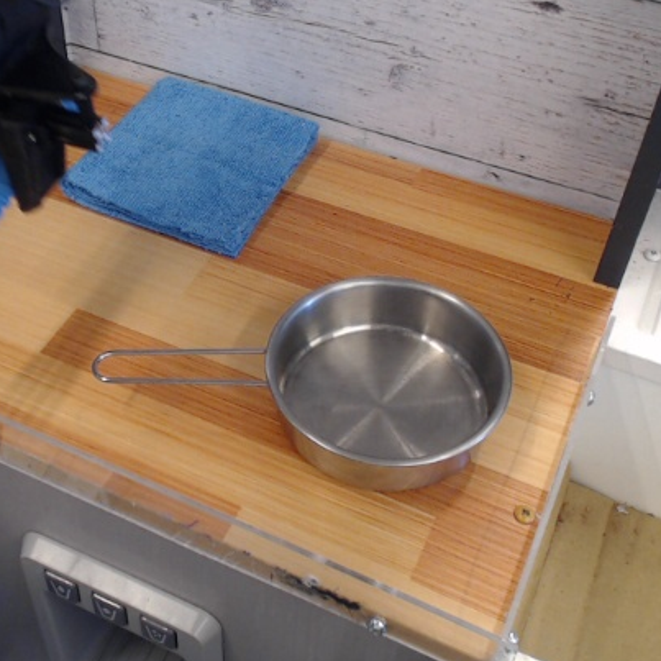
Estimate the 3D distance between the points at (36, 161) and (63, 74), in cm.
3.8
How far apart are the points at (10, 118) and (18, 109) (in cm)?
0.5
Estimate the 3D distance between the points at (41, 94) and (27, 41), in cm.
3.1
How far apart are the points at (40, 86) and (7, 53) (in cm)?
2.0
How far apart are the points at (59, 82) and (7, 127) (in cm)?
2.9
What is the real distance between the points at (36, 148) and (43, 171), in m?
0.028
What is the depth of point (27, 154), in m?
0.391
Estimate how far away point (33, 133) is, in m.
0.386
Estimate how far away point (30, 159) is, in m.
0.392
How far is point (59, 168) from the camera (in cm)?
42.7
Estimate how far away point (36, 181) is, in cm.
40.3
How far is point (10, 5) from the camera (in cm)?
37.2
